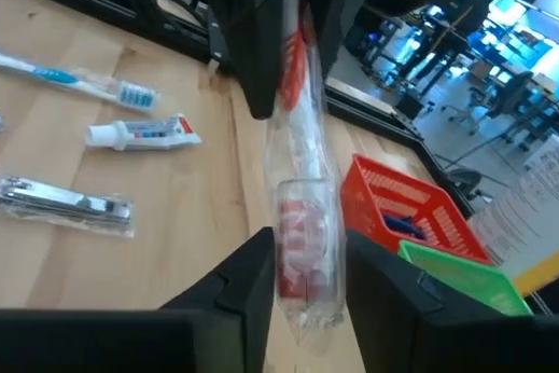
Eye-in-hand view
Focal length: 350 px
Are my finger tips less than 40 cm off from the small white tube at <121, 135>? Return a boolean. True
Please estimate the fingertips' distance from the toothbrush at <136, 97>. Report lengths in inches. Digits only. 11.1
